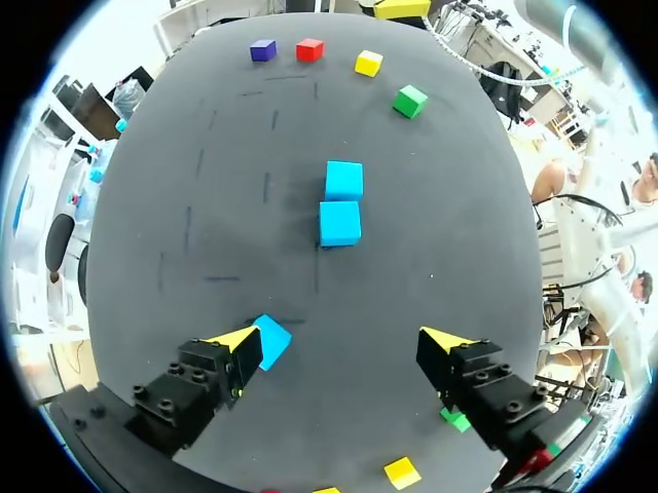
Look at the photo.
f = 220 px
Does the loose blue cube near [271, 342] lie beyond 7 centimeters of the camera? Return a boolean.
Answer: true
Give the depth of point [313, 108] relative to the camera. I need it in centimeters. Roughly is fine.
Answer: 22 centimeters
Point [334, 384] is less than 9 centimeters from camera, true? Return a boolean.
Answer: false
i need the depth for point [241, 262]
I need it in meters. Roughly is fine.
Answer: 0.18 meters
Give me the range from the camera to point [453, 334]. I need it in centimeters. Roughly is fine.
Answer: 19 centimeters
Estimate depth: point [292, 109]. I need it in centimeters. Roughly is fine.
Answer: 21 centimeters
